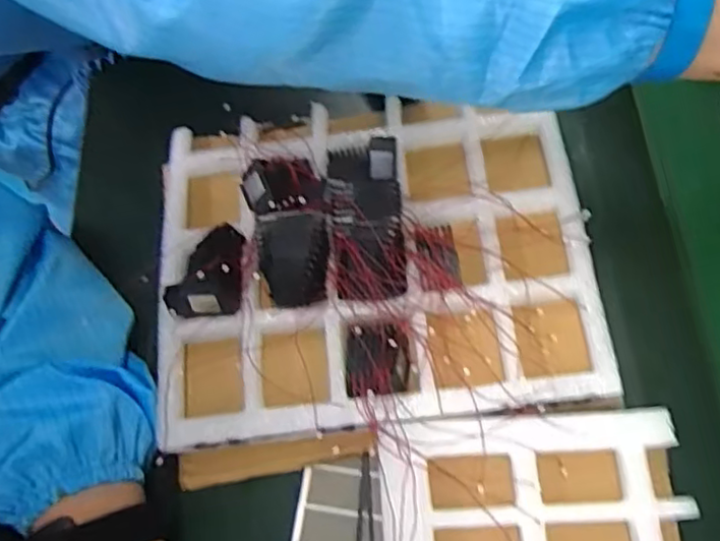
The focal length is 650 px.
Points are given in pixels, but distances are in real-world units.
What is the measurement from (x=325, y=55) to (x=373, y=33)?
0.079 feet

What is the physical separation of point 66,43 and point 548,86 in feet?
1.270

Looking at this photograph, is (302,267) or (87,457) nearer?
(87,457)

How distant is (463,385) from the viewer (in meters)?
0.351

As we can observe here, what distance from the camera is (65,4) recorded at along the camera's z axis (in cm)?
29.5

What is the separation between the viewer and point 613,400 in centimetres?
34.6

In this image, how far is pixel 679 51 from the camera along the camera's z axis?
30.8cm

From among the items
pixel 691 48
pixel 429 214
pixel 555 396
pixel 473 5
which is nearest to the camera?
pixel 473 5

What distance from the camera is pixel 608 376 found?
34.8 cm

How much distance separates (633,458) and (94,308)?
0.306 metres

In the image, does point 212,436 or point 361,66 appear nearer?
point 361,66

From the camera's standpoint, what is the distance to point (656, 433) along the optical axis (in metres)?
0.335

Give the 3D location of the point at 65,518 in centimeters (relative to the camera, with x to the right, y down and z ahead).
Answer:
(-13.9, 11.7, 30.6)

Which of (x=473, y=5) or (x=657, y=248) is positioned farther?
(x=657, y=248)

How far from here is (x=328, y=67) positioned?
0.301 metres

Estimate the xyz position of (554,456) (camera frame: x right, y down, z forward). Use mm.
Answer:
(105, 100, 348)

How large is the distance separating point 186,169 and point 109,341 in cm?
12.6

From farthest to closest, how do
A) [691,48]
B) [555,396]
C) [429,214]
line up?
[429,214] > [555,396] > [691,48]

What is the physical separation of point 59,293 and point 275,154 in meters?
0.154

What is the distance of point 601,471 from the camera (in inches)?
13.85

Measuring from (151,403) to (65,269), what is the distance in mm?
95

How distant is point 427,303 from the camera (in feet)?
1.210

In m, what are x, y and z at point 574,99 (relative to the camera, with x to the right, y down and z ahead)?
(0.103, -0.082, 0.311)
